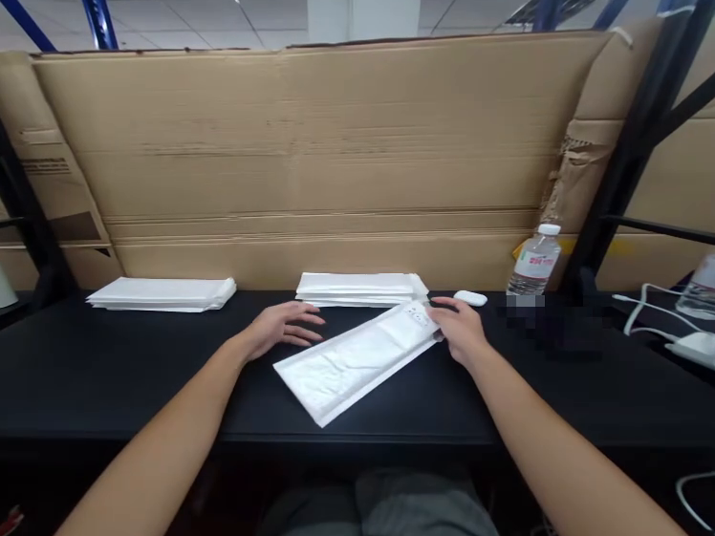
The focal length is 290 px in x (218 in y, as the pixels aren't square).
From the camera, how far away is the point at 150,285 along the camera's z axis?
22.48 inches

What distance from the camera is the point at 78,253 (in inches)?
23.21

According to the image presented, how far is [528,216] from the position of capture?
641 mm

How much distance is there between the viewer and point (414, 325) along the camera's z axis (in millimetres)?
476

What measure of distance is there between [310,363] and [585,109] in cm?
69.6

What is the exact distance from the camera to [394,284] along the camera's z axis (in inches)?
23.45

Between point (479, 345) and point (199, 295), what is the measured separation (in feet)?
1.607

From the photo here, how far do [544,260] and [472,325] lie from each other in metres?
0.275

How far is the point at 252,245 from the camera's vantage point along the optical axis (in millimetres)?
626

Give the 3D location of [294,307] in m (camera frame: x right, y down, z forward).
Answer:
(-0.101, 0.079, 0.459)

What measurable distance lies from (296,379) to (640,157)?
2.422 feet

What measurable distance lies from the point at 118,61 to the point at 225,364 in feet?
2.084

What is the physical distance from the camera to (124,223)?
1.865ft

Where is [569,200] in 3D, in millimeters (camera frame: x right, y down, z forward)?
(406, -174, 602)

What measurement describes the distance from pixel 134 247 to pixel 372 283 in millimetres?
531

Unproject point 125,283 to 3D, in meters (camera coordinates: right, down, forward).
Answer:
(-0.492, 0.043, 0.577)

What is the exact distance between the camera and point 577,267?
67.3cm

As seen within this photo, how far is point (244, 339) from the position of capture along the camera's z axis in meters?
0.393
